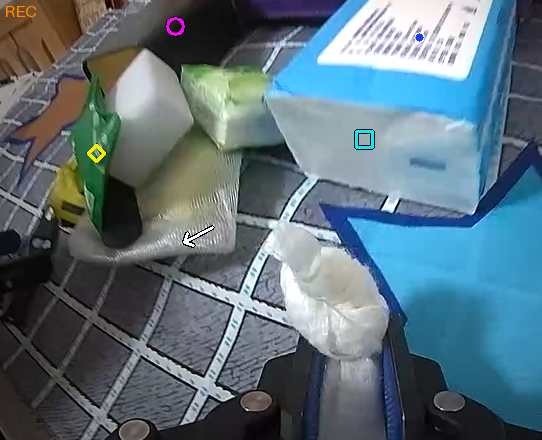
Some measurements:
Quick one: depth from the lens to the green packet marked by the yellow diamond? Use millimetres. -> approximately 173 millimeters
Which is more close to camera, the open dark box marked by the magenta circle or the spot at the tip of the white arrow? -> the spot at the tip of the white arrow
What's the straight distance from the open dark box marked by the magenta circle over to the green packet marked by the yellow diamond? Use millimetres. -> approximately 136 millimeters
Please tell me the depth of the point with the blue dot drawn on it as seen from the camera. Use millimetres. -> approximately 147 millimeters
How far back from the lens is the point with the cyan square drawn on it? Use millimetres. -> approximately 151 millimeters
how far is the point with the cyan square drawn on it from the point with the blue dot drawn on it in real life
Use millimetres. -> approximately 53 millimeters
